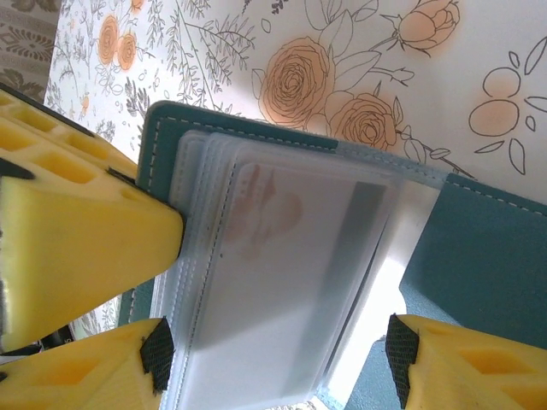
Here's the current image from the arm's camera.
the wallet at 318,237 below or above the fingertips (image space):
Above
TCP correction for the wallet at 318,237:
Right 1.2 cm, then up 2.1 cm
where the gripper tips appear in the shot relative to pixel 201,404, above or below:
Above
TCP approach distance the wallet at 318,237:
1.7 cm
